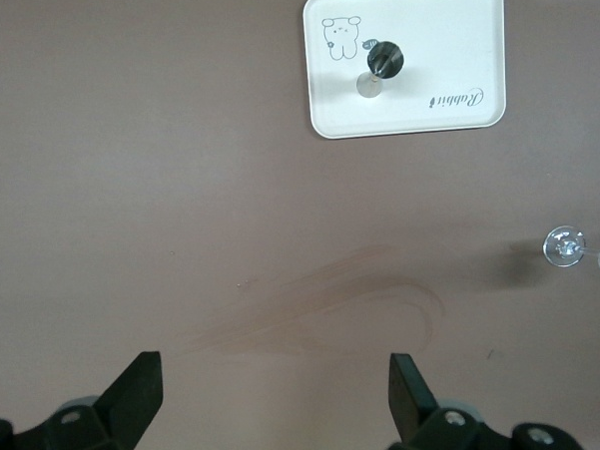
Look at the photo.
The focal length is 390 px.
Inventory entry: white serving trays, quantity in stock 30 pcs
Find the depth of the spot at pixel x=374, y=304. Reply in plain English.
The camera is separated from the spot at pixel x=374, y=304 by 64.7 cm.

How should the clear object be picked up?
Grip it gently and slowly, since it looks like it could be fragile or slippery.

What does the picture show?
Two dark gripper jaws are over a smudged brownish surface with a white tray holding a small dark-topped object, and a small clear, shiny object off to the right.

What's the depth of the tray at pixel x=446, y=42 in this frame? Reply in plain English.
The scene depth at the tray at pixel x=446, y=42 is 60.5 cm.

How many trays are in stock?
The inventory lists 30 pcs in stock.

